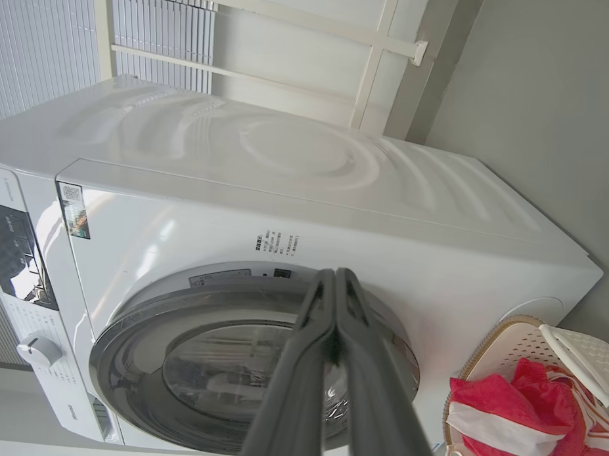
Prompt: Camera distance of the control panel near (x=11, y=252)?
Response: I'd estimate 38.9 centimetres.

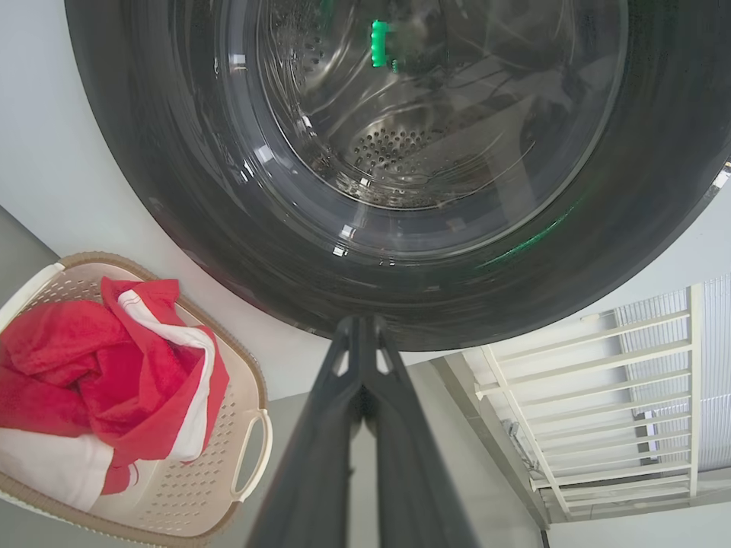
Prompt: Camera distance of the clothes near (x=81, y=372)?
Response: I'd estimate 32.9 centimetres.

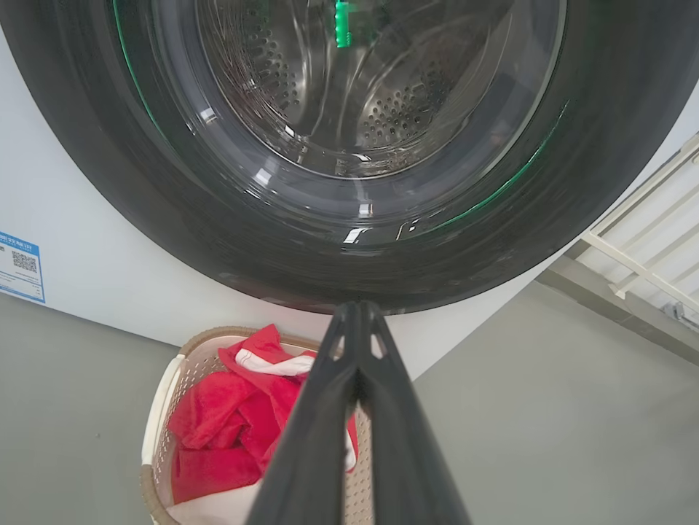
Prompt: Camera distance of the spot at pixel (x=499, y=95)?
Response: I'd estimate 27.8 centimetres.

